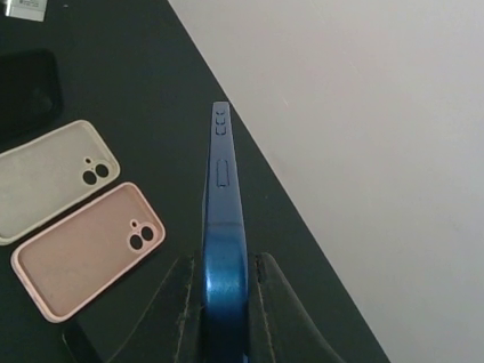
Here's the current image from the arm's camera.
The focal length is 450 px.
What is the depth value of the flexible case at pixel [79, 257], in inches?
16.4 in

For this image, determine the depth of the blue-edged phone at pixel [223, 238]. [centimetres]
8.6 cm

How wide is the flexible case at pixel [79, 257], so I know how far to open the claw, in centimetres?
7.6 cm

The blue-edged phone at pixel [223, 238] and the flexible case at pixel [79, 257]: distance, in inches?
14.5 in

